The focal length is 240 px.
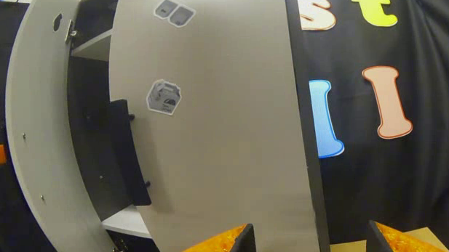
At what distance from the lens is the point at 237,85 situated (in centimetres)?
26.8

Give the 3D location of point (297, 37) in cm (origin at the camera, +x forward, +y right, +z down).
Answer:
(25.5, 8.3, -12.6)

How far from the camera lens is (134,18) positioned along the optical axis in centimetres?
27.7

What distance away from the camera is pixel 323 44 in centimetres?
76.5

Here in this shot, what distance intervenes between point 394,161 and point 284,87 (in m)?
0.72

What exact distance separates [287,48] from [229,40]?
7.2 centimetres

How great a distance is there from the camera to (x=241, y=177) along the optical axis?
278mm

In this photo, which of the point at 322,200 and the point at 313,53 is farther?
the point at 313,53

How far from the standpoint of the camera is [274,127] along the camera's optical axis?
0.877ft

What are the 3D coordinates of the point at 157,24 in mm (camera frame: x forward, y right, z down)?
(274, -101, -147)

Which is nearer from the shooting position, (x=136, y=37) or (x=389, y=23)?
(x=136, y=37)

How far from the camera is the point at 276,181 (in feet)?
0.89

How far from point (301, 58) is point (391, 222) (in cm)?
89.4

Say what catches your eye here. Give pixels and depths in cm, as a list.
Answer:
- white shelf (123,220): 52.7 cm

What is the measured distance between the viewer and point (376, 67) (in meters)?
0.71

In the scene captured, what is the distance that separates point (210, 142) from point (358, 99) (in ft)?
2.18

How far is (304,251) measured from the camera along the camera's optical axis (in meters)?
0.28
